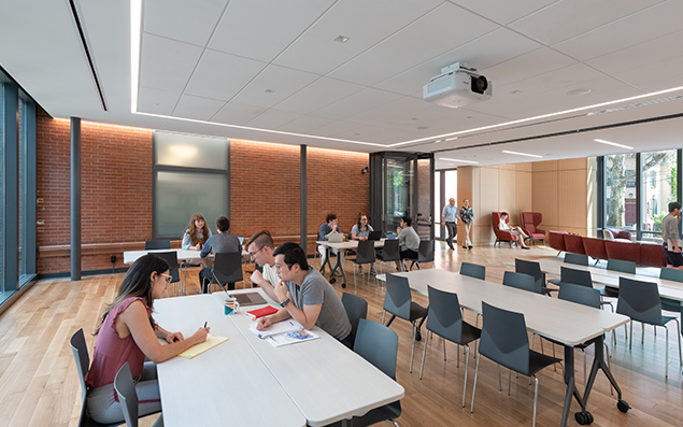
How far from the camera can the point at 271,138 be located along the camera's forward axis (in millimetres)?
8881

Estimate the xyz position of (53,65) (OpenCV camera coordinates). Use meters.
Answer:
(-3.34, -1.72, 4.51)

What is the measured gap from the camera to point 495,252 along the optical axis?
39.7 ft

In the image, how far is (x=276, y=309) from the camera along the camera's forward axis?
9.66 ft

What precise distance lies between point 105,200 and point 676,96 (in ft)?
33.4

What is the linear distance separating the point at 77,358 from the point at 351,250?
6.38 meters

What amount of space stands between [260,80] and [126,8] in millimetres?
1753

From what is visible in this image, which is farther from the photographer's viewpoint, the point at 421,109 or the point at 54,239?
the point at 54,239

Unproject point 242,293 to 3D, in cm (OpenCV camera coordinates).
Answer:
(-94, 77, 356)

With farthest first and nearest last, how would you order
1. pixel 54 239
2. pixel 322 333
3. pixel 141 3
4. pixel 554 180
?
pixel 554 180 > pixel 54 239 > pixel 141 3 > pixel 322 333

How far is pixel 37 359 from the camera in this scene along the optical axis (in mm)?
3869

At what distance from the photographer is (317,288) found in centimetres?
251

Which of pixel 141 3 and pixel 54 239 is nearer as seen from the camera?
pixel 141 3

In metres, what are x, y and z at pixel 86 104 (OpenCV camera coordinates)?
(-4.17, -1.78, 6.32)

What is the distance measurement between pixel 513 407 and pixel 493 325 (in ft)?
2.58

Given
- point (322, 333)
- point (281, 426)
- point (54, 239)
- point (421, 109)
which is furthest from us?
point (54, 239)

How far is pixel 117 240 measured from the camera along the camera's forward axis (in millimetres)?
8215

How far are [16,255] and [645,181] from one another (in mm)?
15690

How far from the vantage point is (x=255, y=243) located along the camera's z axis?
3532mm

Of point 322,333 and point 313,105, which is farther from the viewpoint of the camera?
point 313,105

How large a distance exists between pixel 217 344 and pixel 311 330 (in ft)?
1.95

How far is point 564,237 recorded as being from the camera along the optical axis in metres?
9.47

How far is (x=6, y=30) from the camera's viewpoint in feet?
12.0
